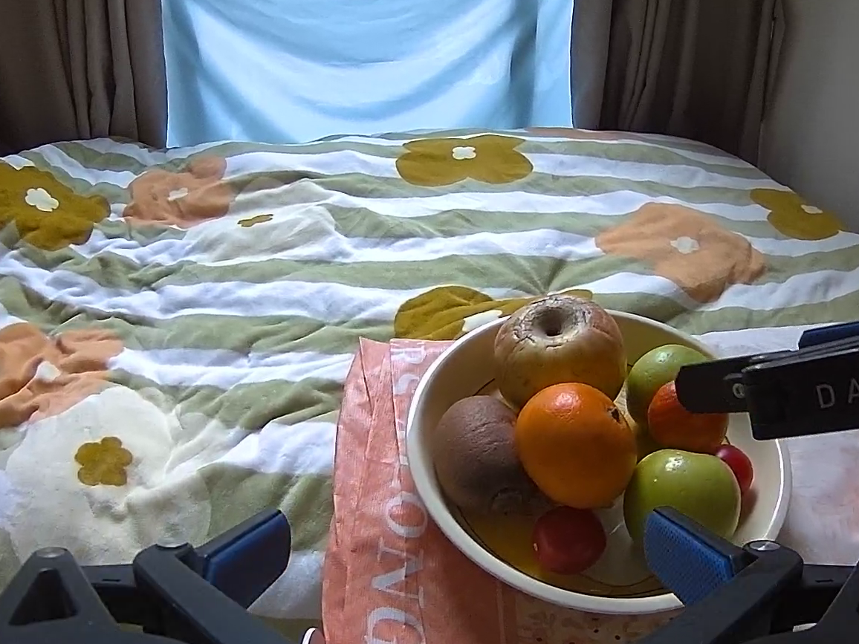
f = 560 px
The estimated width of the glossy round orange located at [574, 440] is 0.056 meters.
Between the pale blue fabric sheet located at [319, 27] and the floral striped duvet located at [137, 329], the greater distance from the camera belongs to the pale blue fabric sheet.
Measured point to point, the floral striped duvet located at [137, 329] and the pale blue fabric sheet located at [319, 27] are 0.987 meters apart.
